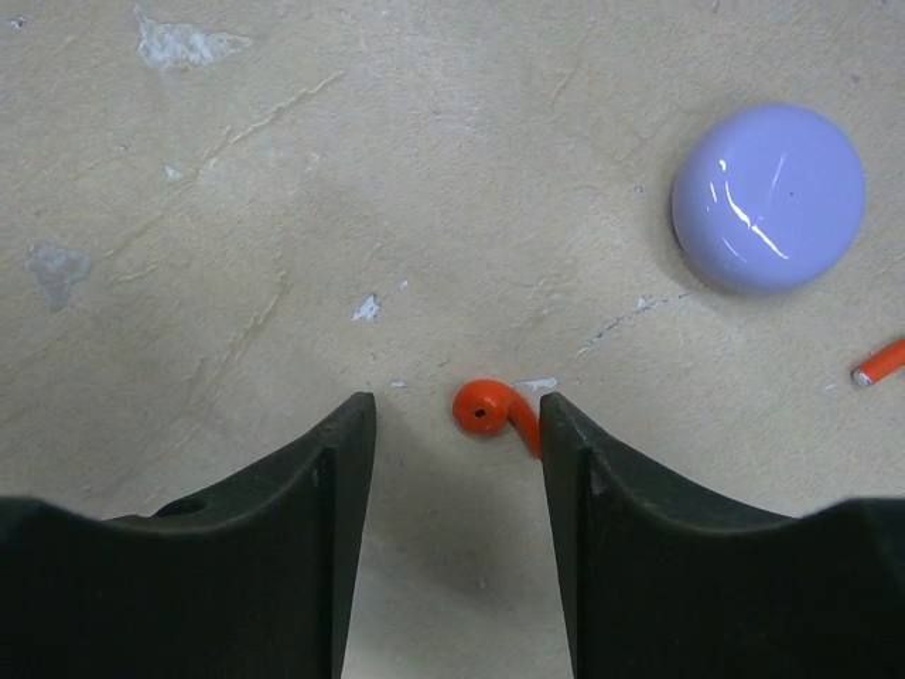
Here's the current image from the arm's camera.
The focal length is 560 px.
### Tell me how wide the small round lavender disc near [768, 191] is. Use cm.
4.9 cm

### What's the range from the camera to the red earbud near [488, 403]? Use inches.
5.9 in

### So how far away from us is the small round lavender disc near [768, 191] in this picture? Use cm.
14.0 cm

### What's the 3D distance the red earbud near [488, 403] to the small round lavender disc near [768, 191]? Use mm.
90 mm

